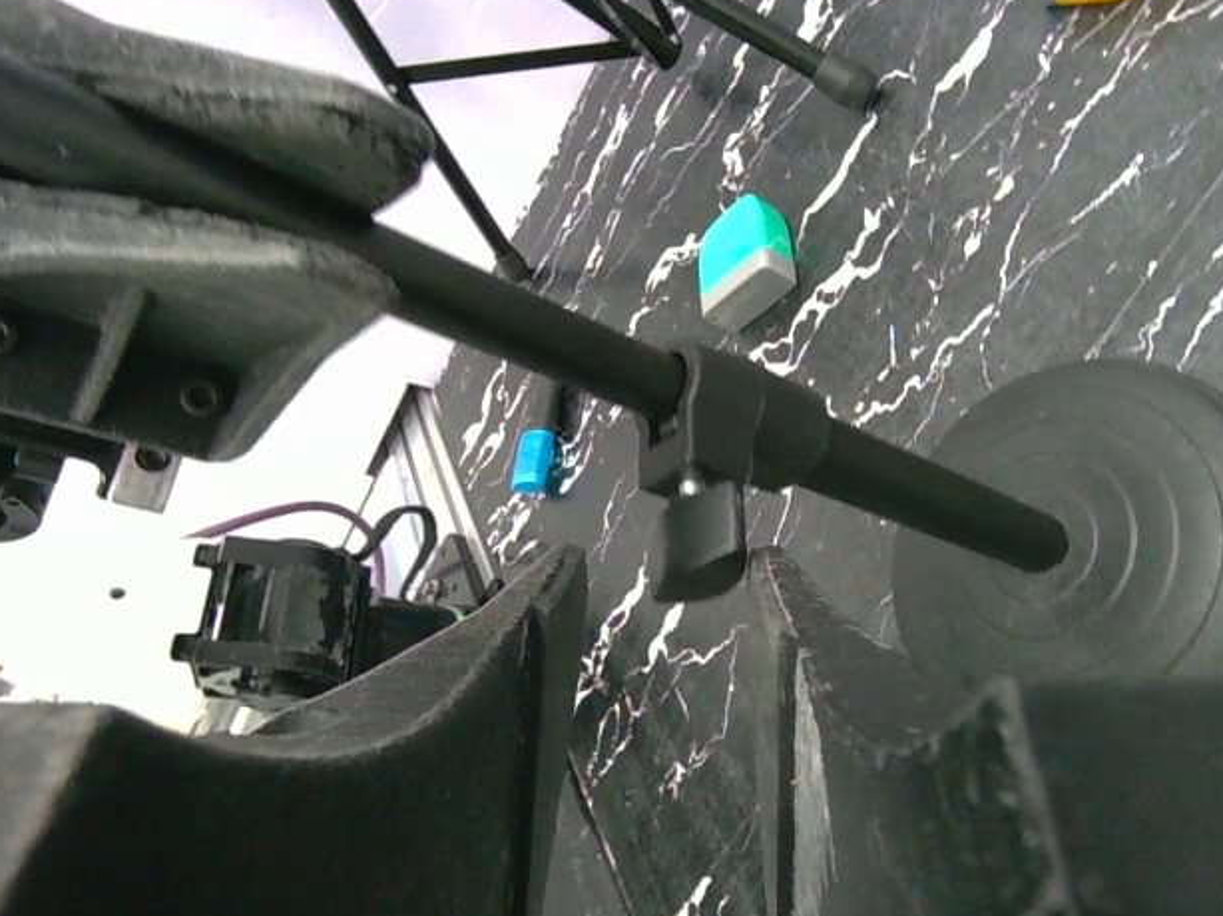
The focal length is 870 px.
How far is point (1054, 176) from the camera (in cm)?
28.4
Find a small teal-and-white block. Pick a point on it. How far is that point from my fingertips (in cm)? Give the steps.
Where the fingertips would meet: pixel (661, 563), depth: about 14.9 cm
Small teal-and-white block: pixel (741, 259), depth: about 37.3 cm
Ahead = object depth - fingertip depth = 37.3 - 14.9 = 22.4 cm
Right of the fingertips: about 2.3 cm
Down from the fingertips: about -10.4 cm
Distance = sqrt(ahead^2 + right^2 + down^2) = sqrt(22.4^2 + 2.3^2 + (-10.4)^2) = 24.8 cm
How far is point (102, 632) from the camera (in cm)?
40.8
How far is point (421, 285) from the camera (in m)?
0.121
